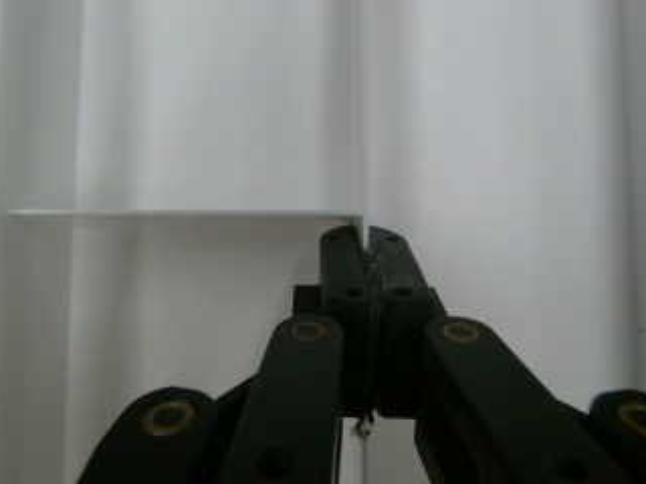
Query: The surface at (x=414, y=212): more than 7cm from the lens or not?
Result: Yes
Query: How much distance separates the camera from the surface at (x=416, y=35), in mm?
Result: 187mm
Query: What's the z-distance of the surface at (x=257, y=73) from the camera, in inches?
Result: 7.2in
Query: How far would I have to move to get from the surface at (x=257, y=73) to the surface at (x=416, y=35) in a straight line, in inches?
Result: 2.8in
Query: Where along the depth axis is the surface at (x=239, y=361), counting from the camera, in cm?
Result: 16.8cm
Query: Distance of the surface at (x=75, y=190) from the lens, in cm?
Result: 17.5cm
